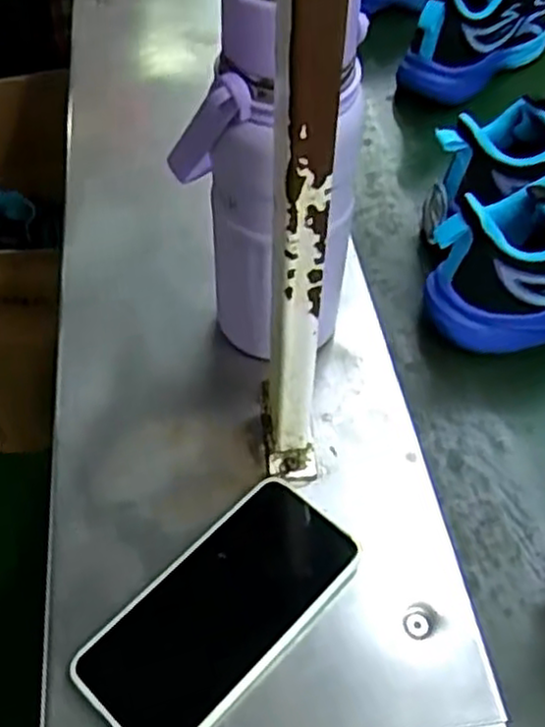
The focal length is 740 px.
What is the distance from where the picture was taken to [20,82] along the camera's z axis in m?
1.181

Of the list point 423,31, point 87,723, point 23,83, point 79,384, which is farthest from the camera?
point 23,83

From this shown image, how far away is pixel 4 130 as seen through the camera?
1.235 m

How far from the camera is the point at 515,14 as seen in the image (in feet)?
2.555

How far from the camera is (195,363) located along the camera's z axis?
536mm

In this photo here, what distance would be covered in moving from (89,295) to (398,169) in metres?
0.341

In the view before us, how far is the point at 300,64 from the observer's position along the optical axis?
27.3 centimetres

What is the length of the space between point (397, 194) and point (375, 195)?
20 mm

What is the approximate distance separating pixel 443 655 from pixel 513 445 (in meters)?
0.169

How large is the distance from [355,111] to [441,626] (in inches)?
11.25

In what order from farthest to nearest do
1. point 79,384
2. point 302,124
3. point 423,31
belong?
point 423,31 > point 79,384 > point 302,124

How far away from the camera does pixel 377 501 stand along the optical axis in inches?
18.08

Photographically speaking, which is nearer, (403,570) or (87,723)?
(87,723)

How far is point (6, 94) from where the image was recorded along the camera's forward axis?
1.183m

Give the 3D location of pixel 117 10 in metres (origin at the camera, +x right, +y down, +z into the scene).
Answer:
(-0.186, -0.422, 0.891)

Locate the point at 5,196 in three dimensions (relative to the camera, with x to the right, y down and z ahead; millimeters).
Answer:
(-448, -279, 1237)

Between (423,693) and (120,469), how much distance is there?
22.3 cm

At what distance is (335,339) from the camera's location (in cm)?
54.2

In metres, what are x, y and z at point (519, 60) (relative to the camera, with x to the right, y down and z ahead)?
(0.270, -0.331, 0.820)

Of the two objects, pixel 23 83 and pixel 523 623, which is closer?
pixel 523 623

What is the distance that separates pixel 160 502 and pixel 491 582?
206 mm

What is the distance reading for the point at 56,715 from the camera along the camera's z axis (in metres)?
0.372
